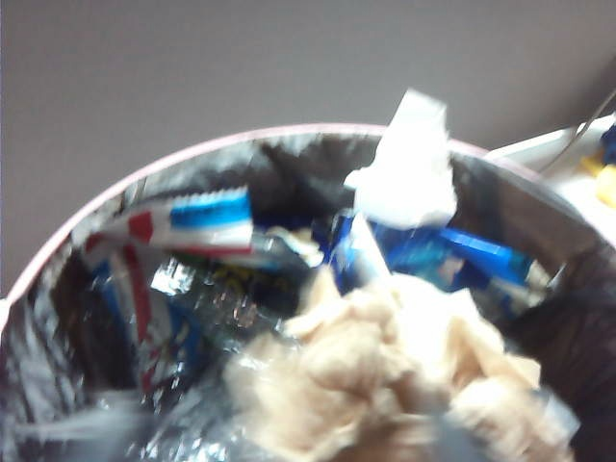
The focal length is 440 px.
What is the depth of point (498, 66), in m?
0.565
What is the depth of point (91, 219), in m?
0.191
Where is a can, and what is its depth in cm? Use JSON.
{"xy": [192, 154], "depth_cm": 23.0}
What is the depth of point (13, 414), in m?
0.130
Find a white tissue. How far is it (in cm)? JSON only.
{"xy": [409, 168], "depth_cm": 23.5}
